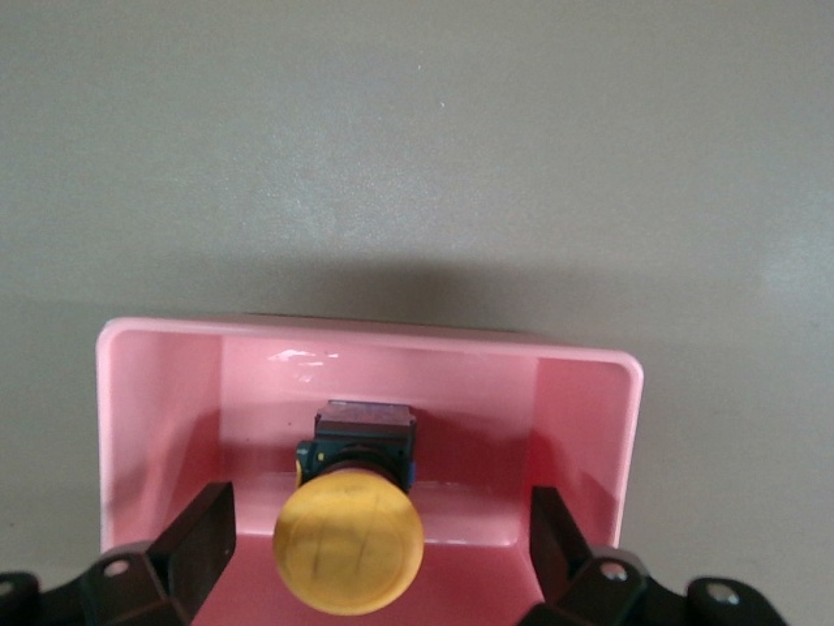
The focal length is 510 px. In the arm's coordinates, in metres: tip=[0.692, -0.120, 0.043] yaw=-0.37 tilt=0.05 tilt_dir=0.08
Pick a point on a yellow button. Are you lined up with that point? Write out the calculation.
Yellow button: pixel (349, 541)
Going straight down, the gripper lands at: (387, 498)
Gap right in the picture ≈ -0.008 m
Gap up in the picture ≈ 0.007 m, after correcting for the viewing angle (in raw pixels, the point is below the landing spot)
Picture right, in the arm's axes = (cos(yaw), sin(yaw)) = (cos(-0.37), sin(-0.37)) = (0.932, -0.362)
Picture up, in the arm's axes = (-sin(yaw), cos(yaw)) = (0.362, 0.932)
Move = gap right × picture right + gap up × picture up = -0.008 × (0.932, -0.362) + 0.007 × (0.362, 0.932) = (-0.005, 0.009) m
Target = tip + move = (0.692, -0.120) + (-0.005, 0.009) = (0.687, -0.111) m
Length of the move = √((-0.005)² + 0.009²) = 0.010 m
Lined up (within 0.02 m)? 0.010 < 0.02, so yes
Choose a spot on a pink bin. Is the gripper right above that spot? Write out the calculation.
Pink bin: pixel (366, 334)
Going straight down, the gripper lands at: (387, 498)
Gap right in the picture ≈ -0.004 m
Gap up in the picture ≈ 0.056 m
Picture right, in the arm's axes = (cos(yaw), sin(yaw)) = (cos(-0.37), sin(-0.37)) = (0.932, -0.362)
Picture up, in the arm's axes = (-sin(yaw), cos(yaw)) = (0.362, 0.932)
Move = gap right × picture right + gap up × picture up = -0.004 × (0.932, -0.362) + 0.056 × (0.362, 0.932) = (0.017, 0.054) m
Target = tip + move = (0.692, -0.120) + (0.017, 0.054) = (0.709, -0.066) m
Length of the move = √(0.017² + 0.054²) = 0.057 m
Lined up (within 0.02 m)? 0.057 ≥ 0.02, so no
